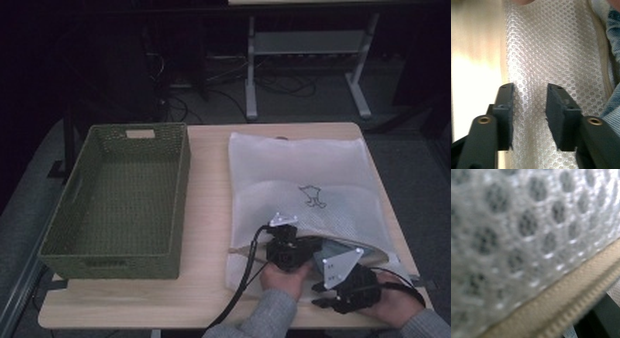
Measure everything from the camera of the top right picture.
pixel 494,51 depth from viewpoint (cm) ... 12.1
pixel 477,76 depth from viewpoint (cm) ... 11.5
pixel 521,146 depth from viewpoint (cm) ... 9.6
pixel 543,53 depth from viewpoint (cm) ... 12.5
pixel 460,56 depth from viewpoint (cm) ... 11.7
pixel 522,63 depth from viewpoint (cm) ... 11.6
